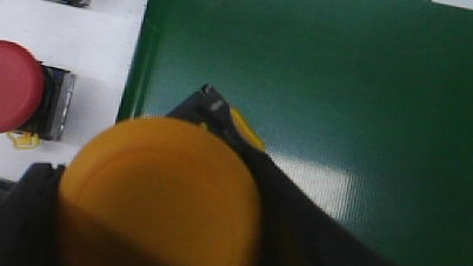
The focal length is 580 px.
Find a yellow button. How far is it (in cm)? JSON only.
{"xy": [159, 207], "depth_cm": 10.2}
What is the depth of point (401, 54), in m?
0.228
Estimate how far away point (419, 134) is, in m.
0.223
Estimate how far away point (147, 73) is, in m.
0.236
